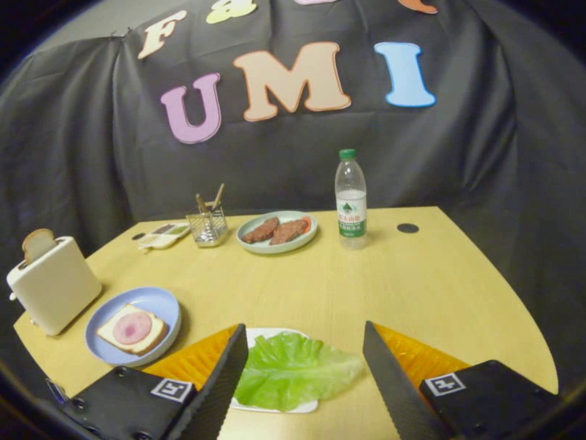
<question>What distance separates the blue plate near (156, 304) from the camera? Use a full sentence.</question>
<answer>Seen from the camera, the blue plate near (156, 304) lies at a depth of 38.2 centimeters.</answer>
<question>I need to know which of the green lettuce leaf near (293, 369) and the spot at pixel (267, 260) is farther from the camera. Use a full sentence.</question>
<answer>Between the green lettuce leaf near (293, 369) and the spot at pixel (267, 260), the one lying at greater depth is the spot at pixel (267, 260).</answer>
